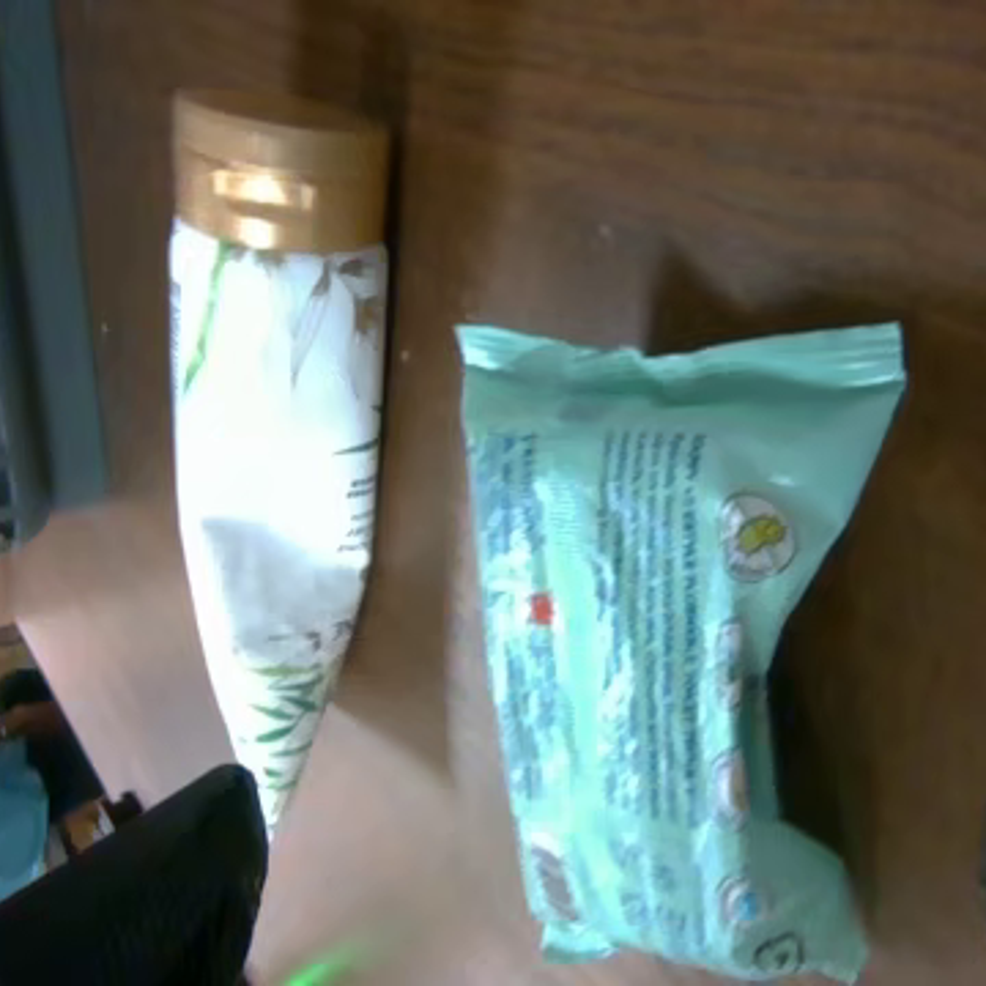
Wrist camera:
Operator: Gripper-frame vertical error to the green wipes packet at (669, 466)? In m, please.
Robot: Move 0.020 m up.
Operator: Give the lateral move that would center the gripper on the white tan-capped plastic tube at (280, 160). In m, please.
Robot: Probably 0.073 m left.
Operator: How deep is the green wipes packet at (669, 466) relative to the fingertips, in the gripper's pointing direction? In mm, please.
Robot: 48 mm forward.
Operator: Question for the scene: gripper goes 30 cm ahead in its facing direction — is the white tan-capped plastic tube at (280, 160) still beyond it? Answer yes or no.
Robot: No.
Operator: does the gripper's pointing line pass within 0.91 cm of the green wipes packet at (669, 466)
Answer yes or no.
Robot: No.
